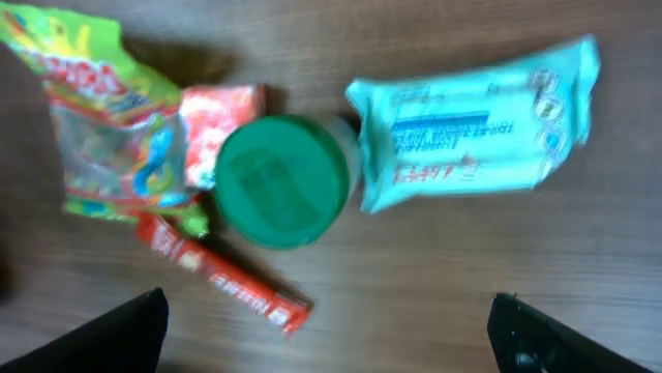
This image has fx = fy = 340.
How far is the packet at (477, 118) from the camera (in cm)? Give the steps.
True size ≈ 6.5 cm
Opposite edges: (469, 71), (491, 190)
Size in pixels = sqrt((491 - 469)^2 + (190 - 71)^2) = 121 px
Depth = focal length * true size / size in pixels = 340 * 6.5 / 121 = 18.3 cm
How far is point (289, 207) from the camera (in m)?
0.161
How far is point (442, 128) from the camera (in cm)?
17.8
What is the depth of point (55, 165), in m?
0.308
